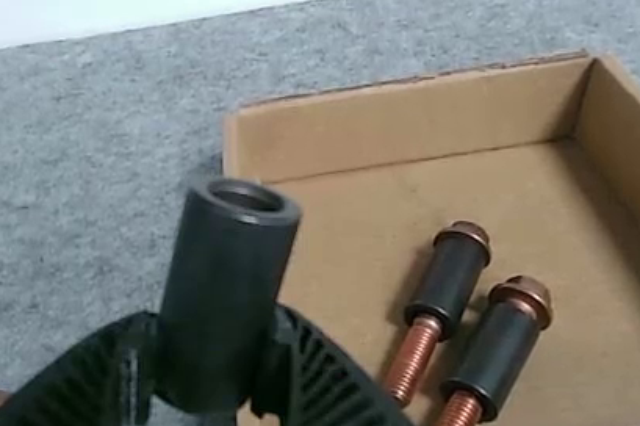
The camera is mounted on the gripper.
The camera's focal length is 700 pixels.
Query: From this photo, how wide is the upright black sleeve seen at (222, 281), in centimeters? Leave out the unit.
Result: 1.9
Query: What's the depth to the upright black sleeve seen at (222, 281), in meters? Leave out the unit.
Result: 0.113
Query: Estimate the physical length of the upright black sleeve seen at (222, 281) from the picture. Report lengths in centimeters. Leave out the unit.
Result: 4.1
